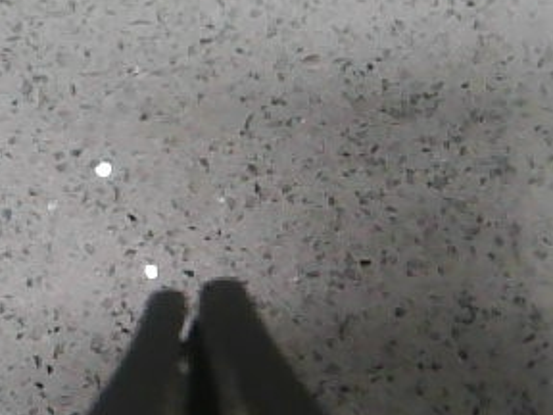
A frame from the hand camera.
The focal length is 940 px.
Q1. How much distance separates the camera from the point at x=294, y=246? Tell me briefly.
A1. That's 243 mm.

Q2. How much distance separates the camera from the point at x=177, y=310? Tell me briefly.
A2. That's 107 mm.

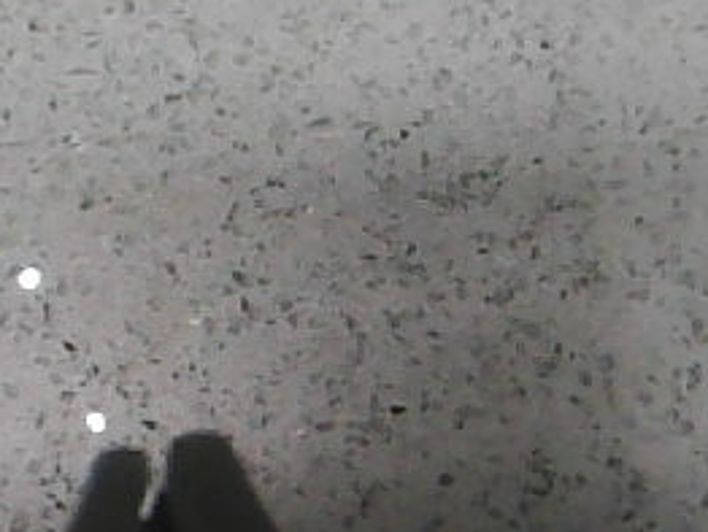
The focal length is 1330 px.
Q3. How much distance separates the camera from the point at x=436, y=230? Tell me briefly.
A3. That's 252 mm.

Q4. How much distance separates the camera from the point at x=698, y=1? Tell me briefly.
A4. That's 271 mm.

